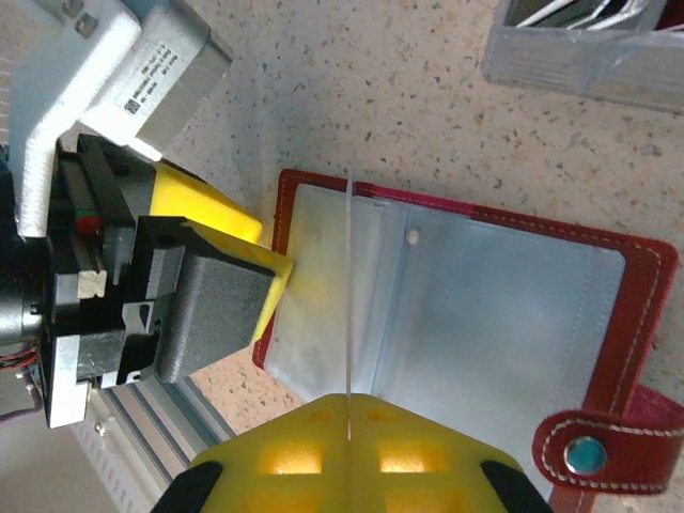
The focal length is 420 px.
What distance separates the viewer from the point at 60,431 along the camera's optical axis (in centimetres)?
40.4

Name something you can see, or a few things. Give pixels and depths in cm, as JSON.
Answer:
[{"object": "thin credit card", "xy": [350, 278], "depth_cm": 18.2}]

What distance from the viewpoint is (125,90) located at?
11.2cm

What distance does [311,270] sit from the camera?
198mm

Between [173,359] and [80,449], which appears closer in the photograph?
[173,359]

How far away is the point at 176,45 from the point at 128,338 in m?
0.097

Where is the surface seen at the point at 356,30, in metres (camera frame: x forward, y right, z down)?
(0.177, 0.005, -0.098)

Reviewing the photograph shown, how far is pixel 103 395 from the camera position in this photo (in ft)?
1.135

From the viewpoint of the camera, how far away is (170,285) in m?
0.142

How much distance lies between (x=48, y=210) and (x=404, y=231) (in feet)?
0.389

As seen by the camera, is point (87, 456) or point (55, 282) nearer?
point (55, 282)

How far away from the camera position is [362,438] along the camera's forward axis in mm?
70

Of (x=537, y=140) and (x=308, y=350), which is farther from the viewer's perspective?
(x=308, y=350)

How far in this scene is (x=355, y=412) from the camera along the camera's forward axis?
0.080m

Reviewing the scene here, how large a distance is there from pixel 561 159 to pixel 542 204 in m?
0.016

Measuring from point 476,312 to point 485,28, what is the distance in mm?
101

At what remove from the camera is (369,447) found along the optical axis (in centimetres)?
6.8

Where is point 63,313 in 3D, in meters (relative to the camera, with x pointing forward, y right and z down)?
(0.117, -0.079, 0.015)
